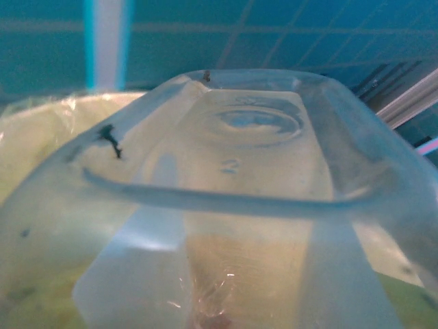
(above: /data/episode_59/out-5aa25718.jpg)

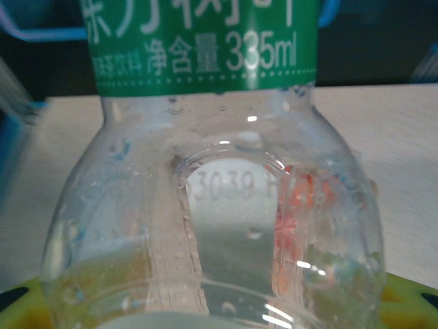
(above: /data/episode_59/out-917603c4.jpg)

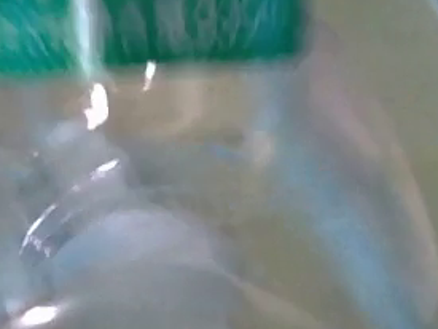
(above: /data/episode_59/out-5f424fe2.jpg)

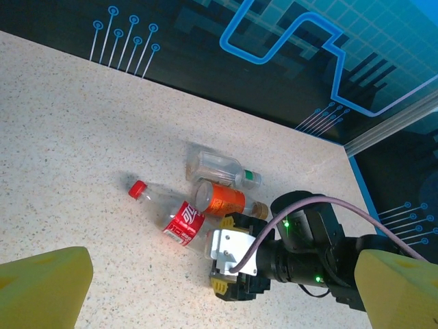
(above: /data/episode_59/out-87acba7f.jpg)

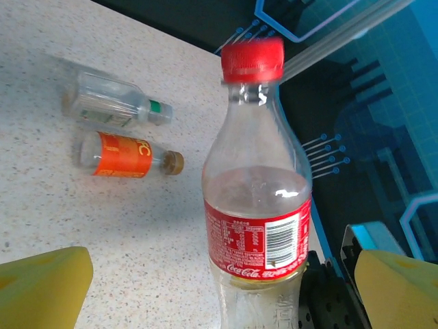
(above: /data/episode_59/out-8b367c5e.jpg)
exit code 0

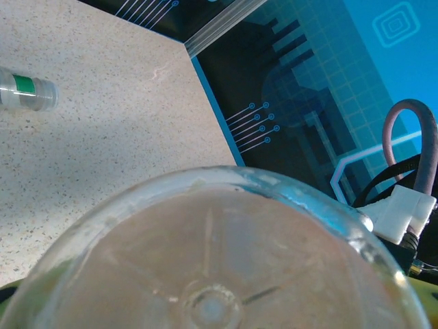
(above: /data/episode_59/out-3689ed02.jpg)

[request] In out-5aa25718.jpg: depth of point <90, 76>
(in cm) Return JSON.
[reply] {"estimate_cm": 12.2}
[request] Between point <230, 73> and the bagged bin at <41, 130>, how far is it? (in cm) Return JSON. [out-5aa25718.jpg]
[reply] {"estimate_cm": 11.4}
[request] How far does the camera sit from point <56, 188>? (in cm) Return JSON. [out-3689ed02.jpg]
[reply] {"estimate_cm": 33.5}
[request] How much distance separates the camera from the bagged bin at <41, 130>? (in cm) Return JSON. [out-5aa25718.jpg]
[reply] {"estimate_cm": 12.0}
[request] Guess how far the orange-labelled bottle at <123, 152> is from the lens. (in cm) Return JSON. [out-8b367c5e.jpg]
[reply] {"estimate_cm": 35.0}
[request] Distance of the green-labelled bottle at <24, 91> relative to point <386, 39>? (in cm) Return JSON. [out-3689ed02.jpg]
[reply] {"estimate_cm": 70.4}
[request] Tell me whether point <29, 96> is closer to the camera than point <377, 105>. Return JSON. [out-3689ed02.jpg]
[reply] {"estimate": true}
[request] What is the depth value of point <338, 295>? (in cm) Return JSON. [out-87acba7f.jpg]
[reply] {"estimate_cm": 30.5}
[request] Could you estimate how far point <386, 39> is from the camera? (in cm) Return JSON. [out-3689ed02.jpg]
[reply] {"estimate_cm": 60.1}
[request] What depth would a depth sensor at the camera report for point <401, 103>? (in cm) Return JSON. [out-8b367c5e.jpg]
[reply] {"estimate_cm": 68.2}
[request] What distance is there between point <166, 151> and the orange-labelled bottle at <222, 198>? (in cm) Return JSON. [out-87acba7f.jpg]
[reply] {"estimate_cm": 15.4}
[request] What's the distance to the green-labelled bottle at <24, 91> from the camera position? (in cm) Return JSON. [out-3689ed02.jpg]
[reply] {"estimate_cm": 30.2}
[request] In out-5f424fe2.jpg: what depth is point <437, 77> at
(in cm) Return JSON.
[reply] {"estimate_cm": 13.9}
